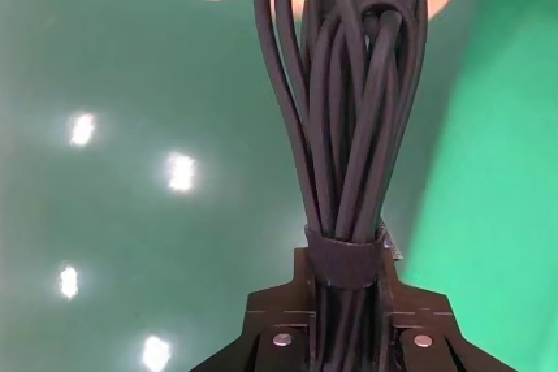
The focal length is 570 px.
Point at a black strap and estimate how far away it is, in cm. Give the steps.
Pixel: (346, 263)
Endpoints: (310, 258), (383, 258)
Size in pixels = 383 - 310 = 73 px
Actual size ≈ 1.9 cm
Distance from the camera = focal length × actual size / size in pixels = 570 × 1.9 / 73 = 14.8 cm
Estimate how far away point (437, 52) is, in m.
0.381
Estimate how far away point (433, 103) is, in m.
0.387
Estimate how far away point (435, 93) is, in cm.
38.6
